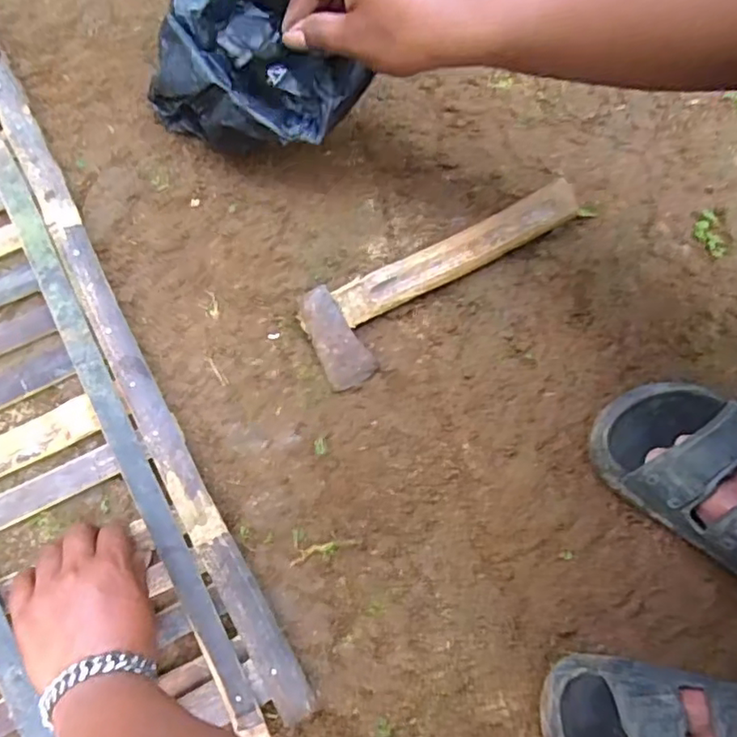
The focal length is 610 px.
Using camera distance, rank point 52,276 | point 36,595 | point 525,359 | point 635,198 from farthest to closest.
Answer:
1. point 635,198
2. point 525,359
3. point 52,276
4. point 36,595

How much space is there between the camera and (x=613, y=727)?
0.496 meters

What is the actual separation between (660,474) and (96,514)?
463 mm

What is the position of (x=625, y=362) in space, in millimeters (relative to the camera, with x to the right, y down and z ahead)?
(226, -1, 592)

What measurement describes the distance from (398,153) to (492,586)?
0.404 m

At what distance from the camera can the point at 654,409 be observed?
0.556 metres

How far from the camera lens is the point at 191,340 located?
0.530 meters

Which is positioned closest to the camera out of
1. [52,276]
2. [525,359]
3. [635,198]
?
[52,276]

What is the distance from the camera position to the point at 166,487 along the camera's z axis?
18.64 inches

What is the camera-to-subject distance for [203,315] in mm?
540

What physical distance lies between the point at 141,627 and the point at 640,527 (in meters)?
0.426

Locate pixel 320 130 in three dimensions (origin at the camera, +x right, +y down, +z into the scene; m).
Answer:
(-0.045, -0.194, 0.523)

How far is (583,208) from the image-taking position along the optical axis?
60.7cm

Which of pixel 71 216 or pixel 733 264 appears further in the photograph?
pixel 733 264

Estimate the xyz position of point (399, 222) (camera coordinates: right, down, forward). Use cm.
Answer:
(2.3, -13.1, 58.7)

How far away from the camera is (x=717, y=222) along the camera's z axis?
63.6 cm

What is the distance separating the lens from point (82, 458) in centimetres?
47.4

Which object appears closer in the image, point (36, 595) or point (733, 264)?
point (36, 595)

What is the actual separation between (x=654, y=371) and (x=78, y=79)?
2.001 feet

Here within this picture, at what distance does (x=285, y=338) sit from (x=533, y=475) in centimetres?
24.9

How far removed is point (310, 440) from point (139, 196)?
27.8cm

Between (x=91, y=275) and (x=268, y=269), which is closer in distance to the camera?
(x=91, y=275)

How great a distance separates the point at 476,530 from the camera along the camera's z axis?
0.534m
